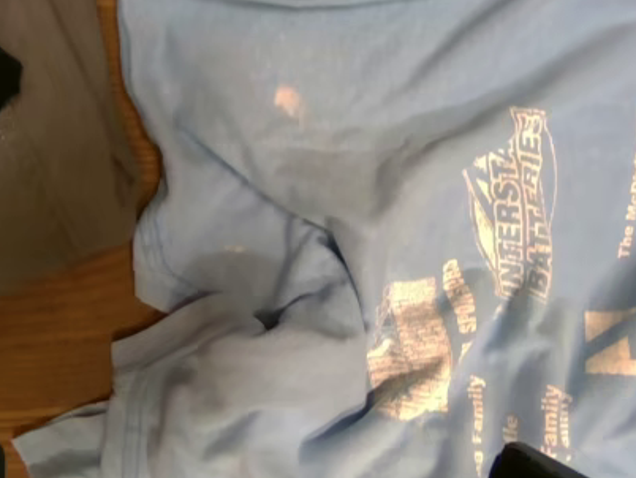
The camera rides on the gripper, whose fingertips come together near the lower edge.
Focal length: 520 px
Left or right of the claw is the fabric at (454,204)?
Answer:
Right.
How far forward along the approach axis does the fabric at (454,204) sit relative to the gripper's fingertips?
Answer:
The fabric at (454,204) is 203 millimetres ahead.
